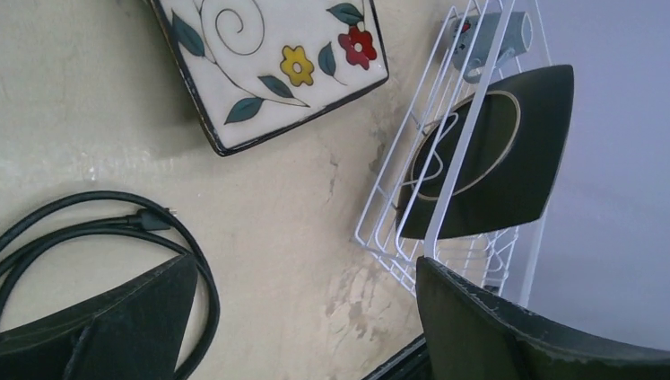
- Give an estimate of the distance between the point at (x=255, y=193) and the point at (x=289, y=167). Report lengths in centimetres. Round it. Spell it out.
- Four centimetres.
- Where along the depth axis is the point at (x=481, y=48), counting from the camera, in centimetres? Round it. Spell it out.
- Fifty centimetres.
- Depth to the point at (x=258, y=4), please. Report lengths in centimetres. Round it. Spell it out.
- Twenty-eight centimetres.
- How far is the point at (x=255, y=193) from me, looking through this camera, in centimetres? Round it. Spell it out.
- Thirty-two centimetres.
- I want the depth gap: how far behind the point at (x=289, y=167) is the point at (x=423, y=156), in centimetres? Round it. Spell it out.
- Six centimetres.
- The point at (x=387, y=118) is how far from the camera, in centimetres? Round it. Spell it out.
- Forty-seven centimetres.
